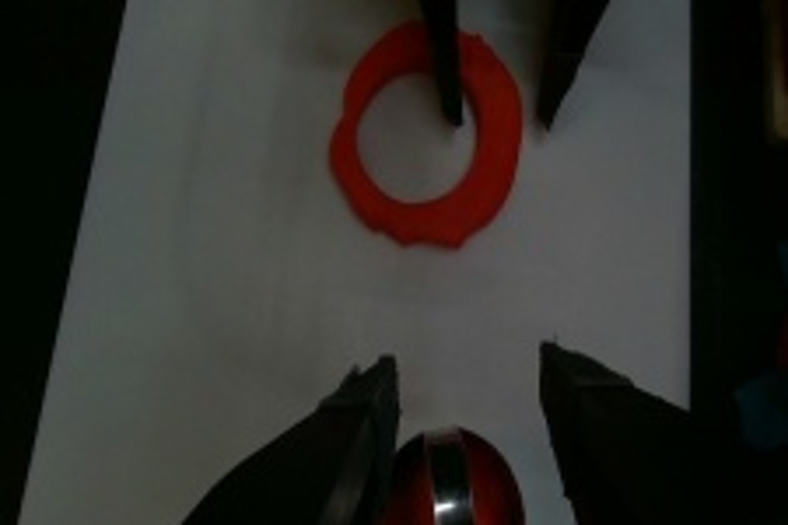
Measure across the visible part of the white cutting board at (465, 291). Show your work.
Real size ≈ 27.3 cm
Edges: (82, 240), (689, 322)
Size in pixels = sqrt((689 - 82)^2 + (322 - 240)^2) = 613 px
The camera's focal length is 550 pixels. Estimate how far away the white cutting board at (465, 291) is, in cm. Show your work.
Distance from the camera = focal length * real size / size in pixels = 550 * 27.3 / 613 = 24.5 cm
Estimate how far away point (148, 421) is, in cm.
22.7
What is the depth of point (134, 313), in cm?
23.4
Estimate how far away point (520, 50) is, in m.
0.269
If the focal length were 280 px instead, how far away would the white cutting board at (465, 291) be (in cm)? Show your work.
Distance from the camera = focal length * real size / size in pixels = 280 * 27.3 / 613 = 12.5 cm
